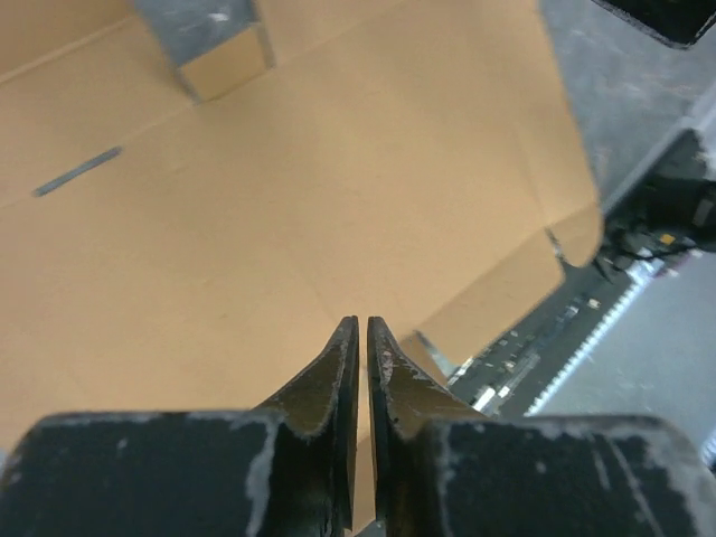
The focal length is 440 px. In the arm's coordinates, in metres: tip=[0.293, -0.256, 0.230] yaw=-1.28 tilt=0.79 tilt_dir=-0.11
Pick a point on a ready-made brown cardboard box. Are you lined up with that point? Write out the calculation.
Ready-made brown cardboard box: pixel (392, 173)
Going straight down, the gripper lands at: (262, 250)
Gap right in the picture ≈ 0.113 m
Gap up in the picture ≈ 0.060 m
Picture right, in the arm's axes = (cos(yaw), sin(yaw)) = (cos(-1.28), sin(-1.28)) = (0.287, -0.958)
Picture up, in the arm's axes = (-sin(yaw), cos(yaw)) = (0.958, 0.287)
Move = gap right × picture right + gap up × picture up = 0.113 × (0.287, -0.958) + 0.060 × (0.958, 0.287) = (0.090, -0.091) m
New position = tip + move = (0.293, -0.256) + (0.090, -0.091) = (0.383, -0.347) m
Length of the move = √(0.090² + (-0.091)²) = 0.128 m
Lined up (within 0.02 m)? 0.128 ≥ 0.02, so no
